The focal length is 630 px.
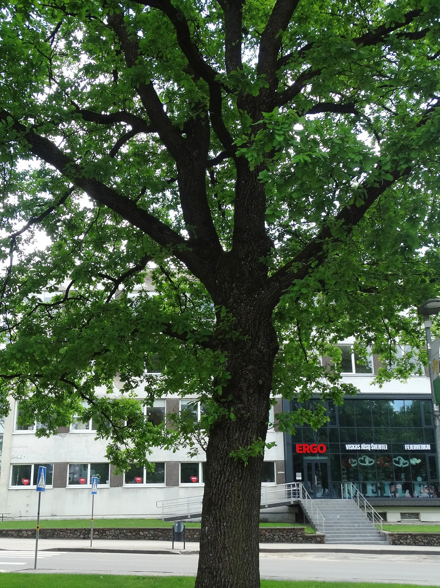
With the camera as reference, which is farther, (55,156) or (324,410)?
(324,410)

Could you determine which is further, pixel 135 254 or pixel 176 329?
pixel 135 254

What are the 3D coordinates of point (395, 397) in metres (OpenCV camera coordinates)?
(9.34, 5.50, 33.64)

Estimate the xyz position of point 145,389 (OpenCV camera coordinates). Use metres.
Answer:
(-1.38, 1.77, 11.64)

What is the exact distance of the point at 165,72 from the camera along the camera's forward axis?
30.1 ft

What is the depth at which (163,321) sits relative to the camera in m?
9.51

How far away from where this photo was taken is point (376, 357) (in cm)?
3332

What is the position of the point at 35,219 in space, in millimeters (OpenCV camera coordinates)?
(-3132, -1269, 10555)

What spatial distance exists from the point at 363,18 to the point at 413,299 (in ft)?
14.2

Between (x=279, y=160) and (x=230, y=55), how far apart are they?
10.8ft

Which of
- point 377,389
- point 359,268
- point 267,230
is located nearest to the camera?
point 359,268

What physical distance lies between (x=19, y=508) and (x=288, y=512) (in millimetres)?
14125

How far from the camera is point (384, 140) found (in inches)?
297

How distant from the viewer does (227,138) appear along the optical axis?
9.20m

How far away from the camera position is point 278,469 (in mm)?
33015

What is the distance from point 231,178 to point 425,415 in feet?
83.4

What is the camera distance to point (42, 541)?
81.9 feet

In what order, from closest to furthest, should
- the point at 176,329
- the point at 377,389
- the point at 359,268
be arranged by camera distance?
the point at 359,268 → the point at 176,329 → the point at 377,389

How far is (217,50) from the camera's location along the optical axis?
1127cm

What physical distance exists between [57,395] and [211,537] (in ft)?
14.6

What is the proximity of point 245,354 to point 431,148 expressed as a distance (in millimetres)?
3640

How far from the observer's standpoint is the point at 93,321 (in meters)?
10.2
